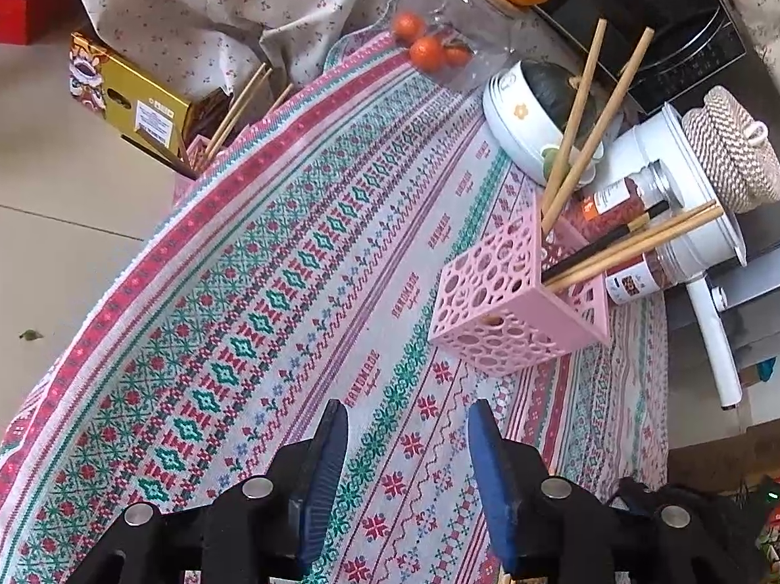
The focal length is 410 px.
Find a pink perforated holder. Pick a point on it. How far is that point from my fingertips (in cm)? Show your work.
Where the fingertips would meet: pixel (411, 418), depth ≈ 13.1 cm
Pink perforated holder: pixel (494, 318), depth ≈ 24.2 cm
Ahead = object depth - fingertip depth = 24.2 - 13.1 = 11.1 cm
Right of the fingertips ≈ 5.0 cm
Down from the fingertips ≈ -3.2 cm
Distance = sqrt(ahead^2 + right^2 + down^2) = sqrt(11.1^2 + 5.0^2 + (-3.2)^2) = 12.6 cm
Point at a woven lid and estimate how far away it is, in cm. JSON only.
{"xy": [728, 140], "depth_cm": 31.2}
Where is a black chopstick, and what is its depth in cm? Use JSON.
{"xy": [659, 208], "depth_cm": 24.6}
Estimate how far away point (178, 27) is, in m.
0.416
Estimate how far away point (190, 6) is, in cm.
37.4
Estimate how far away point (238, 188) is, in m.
0.227
